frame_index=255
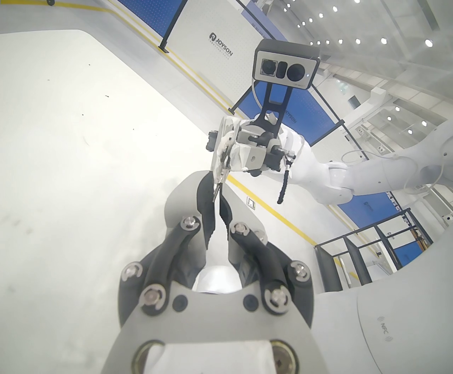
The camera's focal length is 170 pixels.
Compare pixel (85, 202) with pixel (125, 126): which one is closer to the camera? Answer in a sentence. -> Pretty sure it's pixel (85, 202).
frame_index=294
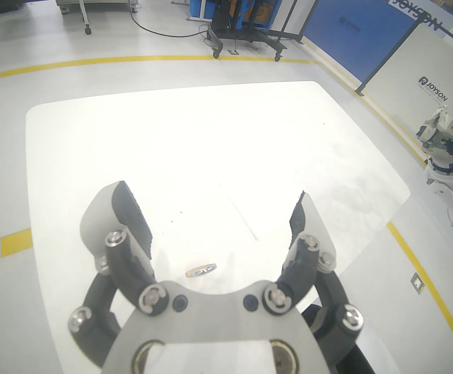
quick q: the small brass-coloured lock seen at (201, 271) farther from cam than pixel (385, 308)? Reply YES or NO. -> NO
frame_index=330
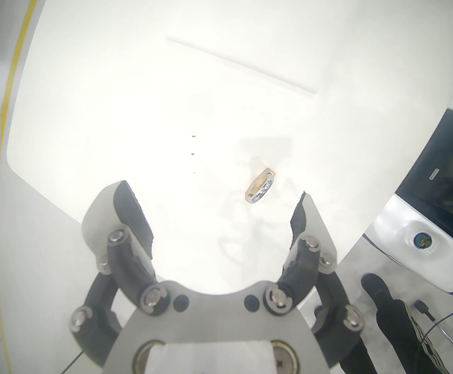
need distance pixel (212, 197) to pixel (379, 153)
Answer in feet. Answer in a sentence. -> That's roughly 0.7 feet.
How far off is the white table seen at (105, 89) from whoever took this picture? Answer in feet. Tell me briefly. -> Maybe 0.8 feet.
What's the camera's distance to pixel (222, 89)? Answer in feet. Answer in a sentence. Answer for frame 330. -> The depth is 0.7 feet.
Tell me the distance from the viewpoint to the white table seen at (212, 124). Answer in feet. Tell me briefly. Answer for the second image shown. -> Estimated at 1.4 feet.
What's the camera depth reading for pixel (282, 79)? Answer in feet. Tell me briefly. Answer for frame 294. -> Estimated at 6.7 feet.
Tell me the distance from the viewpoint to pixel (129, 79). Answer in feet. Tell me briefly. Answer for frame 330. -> Somewhere near 0.7 feet.
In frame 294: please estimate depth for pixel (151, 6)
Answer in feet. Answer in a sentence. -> Pixel (151, 6) sits about 7.4 feet away.
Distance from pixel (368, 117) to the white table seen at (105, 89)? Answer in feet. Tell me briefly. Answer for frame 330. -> Approximately 1.1 feet.
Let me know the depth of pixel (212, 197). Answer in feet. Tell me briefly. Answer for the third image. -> Roughly 0.8 feet from the viewpoint.
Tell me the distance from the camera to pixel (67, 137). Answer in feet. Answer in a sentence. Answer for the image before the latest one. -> Its depth is about 1.1 feet.
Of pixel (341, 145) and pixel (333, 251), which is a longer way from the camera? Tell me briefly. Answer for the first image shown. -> pixel (341, 145)
